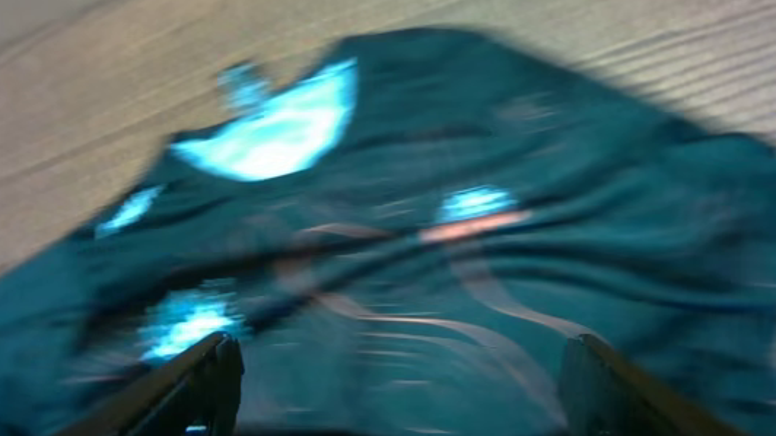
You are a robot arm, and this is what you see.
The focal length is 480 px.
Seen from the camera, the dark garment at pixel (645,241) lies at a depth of 0.307 m.
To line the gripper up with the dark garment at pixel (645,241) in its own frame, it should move 0.159 m to the right and 0.089 m down.
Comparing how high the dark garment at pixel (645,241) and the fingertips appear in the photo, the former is higher.
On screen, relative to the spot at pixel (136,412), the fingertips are higher.
